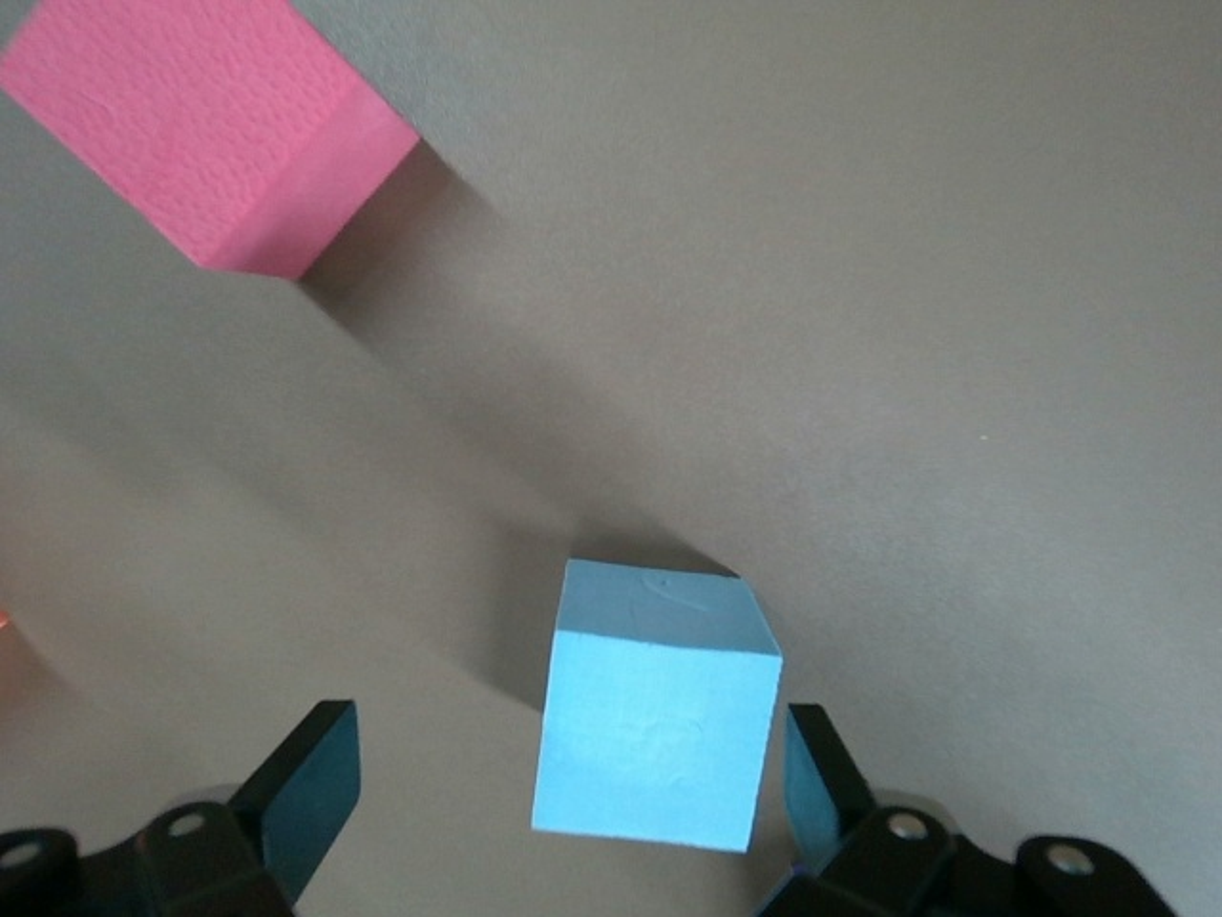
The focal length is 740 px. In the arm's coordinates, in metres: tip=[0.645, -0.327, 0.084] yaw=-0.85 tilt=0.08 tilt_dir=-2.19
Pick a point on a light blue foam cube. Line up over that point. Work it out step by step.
Light blue foam cube: at (657, 702)
Where the gripper would land: (575, 685)
Error right in the image ≈ 0.022 m
Error up in the image ≈ -0.006 m
Image right, in the arm's axes = (cos(yaw), sin(yaw)) = (cos(-0.85), sin(-0.85)) = (0.660, -0.751)
Image up, in the arm's axes = (-sin(yaw), cos(yaw)) = (0.751, 0.660)
Move = error right · image right + error up · image up = 0.022 · (0.660, -0.751) + (-0.006) · (0.751, 0.660) = (0.010, -0.020) m
Target = tip + move = (0.645, -0.327) + (0.010, -0.020) = (0.655, -0.347) m
Distance to move = √(0.010² + (-0.020)²) = 0.022 m
Lined up to begin with (within 0.02 m)? 0.022 ≥ 0.02, so no
